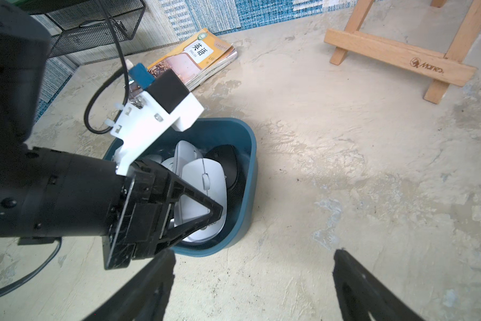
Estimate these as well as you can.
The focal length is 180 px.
how much further forward from fingertips to the white mouse at pixel x=202, y=173
I need it in centimeters. Return JSON. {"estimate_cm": 11.7}
What is the depth gap between the gripper fingertips and the dark teal-blue plastic tub at pixel x=211, y=133, along the approach direction only? I need it in centimeters. Return JSON. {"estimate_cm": 20.6}
teleop check: sideways distance from claw to the dark teal-blue plastic tub at pixel x=211, y=133? I need it in centimeters. Return JSON. Use signs: + is right. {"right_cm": -6.9}
How far do I need to slide sideways to line up with the white mouse at pixel x=202, y=173? I need it in centimeters. Return JSON. Positive means right. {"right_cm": -6.1}
